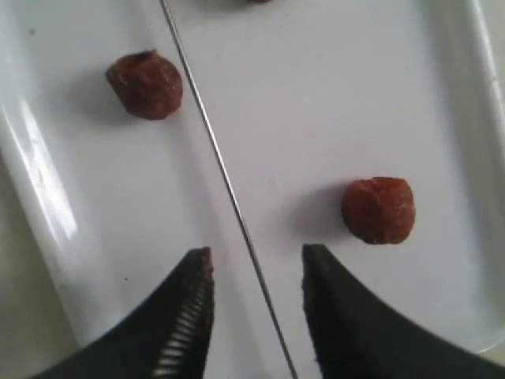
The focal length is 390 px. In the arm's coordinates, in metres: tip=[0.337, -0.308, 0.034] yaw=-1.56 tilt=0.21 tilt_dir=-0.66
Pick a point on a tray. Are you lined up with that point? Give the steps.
Tray: at (331, 95)
Where the gripper would land: (240, 226)
Offset right in the image ≈ 0.039 m
Offset up in the image ≈ 0.055 m
Image right, in the arm's axes = (cos(yaw), sin(yaw)) = (cos(-1.56), sin(-1.56)) = (0.011, -1.000)
Image up, in the arm's axes = (-sin(yaw), cos(yaw)) = (1.000, 0.011)
Move = offset right * image right + offset up * image up = 0.039 * (0.011, -1.000) + 0.055 * (1.000, 0.011) = (0.055, -0.038) m
New position = tip + move = (0.337, -0.308) + (0.055, -0.038) = (0.392, -0.346) m
Distance to move = sqrt(0.055^2 + (-0.038)^2) = 0.067 m
Lined up (within 0.02 m)? 0.067 >= 0.02, so no
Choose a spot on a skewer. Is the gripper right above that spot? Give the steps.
Skewer: at (223, 169)
Where the gripper would land: (240, 226)
Offset right in the image ≈ -0.007 m
Offset up in the image ≈ 0.024 m
Image right, in the arm's axes = (cos(yaw), sin(yaw)) = (cos(-1.56), sin(-1.56)) = (0.011, -1.000)
Image up, in the arm's axes = (-sin(yaw), cos(yaw)) = (1.000, 0.011)
Move = offset right * image right + offset up * image up = -0.007 * (0.011, -1.000) + 0.024 * (1.000, 0.011) = (0.024, 0.007) m
New position = tip + move = (0.337, -0.308) + (0.024, 0.007) = (0.361, -0.301) m
Distance to move = sqrt(0.024^2 + 0.007^2) = 0.025 m
Lined up (within 0.02 m)? 0.025 >= 0.02, so no
